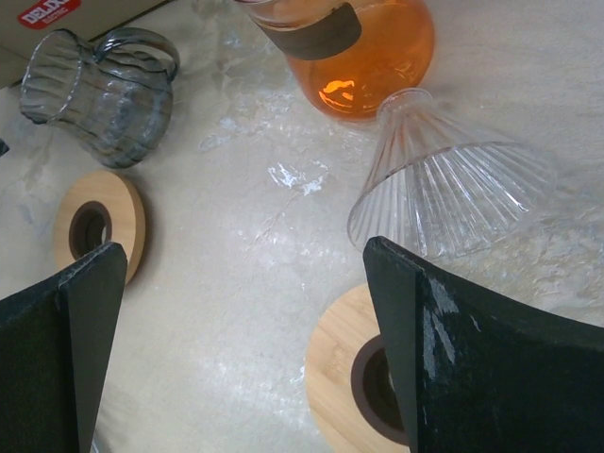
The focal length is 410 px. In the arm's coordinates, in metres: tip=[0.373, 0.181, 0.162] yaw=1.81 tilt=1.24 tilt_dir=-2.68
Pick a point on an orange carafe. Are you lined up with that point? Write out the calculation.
Orange carafe: at (356, 44)
Spot straight below the gripper: (342, 336)
Gap right in the image ~ 0.042 m
Gap up in the image ~ 0.140 m
Image right, in the arm's axes = (cos(yaw), sin(yaw)) = (cos(1.81), sin(1.81)) = (-0.237, 0.972)
Image up, in the arm's axes = (-sin(yaw), cos(yaw)) = (-0.972, -0.237)
Move = gap right * image right + gap up * image up = 0.042 * (-0.237, 0.972) + 0.140 * (-0.972, -0.237) = (-0.146, 0.008) m
Target = tip + move = (0.373, 0.181) + (-0.146, 0.008) = (0.227, 0.189) m
Distance to move = sqrt((-0.146)**2 + 0.008**2) = 0.146 m
Lined up (within 0.02 m)? 0.146 >= 0.02, so no
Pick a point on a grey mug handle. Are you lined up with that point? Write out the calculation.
Grey mug handle: at (127, 35)
Spot straight below the gripper: (342, 336)
Gap right in the image ~ -0.130 m
Gap up in the image ~ 0.234 m
Image right, in the arm's axes = (cos(yaw), sin(yaw)) = (cos(1.81), sin(1.81)) = (-0.237, 0.972)
Image up, in the arm's axes = (-sin(yaw), cos(yaw)) = (-0.972, -0.237)
Move = gap right * image right + gap up * image up = -0.130 * (-0.237, 0.972) + 0.234 * (-0.972, -0.237) = (-0.197, -0.182) m
Target = tip + move = (0.373, 0.181) + (-0.197, -0.182) = (0.176, -0.001) m
Distance to move = sqrt((-0.197)**2 + (-0.182)**2) = 0.268 m
Lined up (within 0.02 m)? 0.268 >= 0.02, so no
